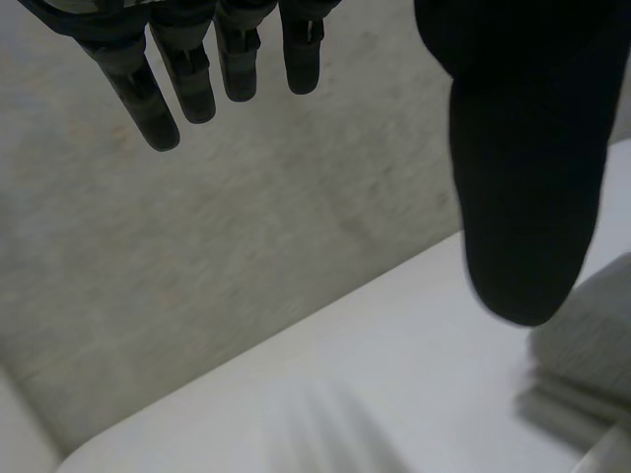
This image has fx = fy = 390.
**Tell me the distance from the viewpoint to point (x=185, y=172). (in centimetres)**
That's 63.4 centimeters.

**What's the camera depth reading for point (x=74, y=436)? (in centimetres)**
About 62.0 centimeters.

**Please tell me the depth of point (x=72, y=407) as seen from the camera. (in centimetres)**
61.9 centimeters, roughly.

**Of point (x=404, y=40) and point (x=67, y=127), which has the smaller depth?**
I'd say point (x=67, y=127).

**Let me know the depth of point (x=264, y=354). (in centimetres)**
62.5 centimeters, roughly.

**depth of point (x=51, y=424)
(in centimetres)**
About 61.3 centimeters.

**Taking depth into account, what's the distance between point (x=51, y=424) and point (x=264, y=354)? (in centimetres)**
That's roughly 35.7 centimeters.

**How far apart, point to point, are point (x=185, y=172) and point (x=74, y=436)? (in centimetres)**
Roughly 46.3 centimeters in a straight line.

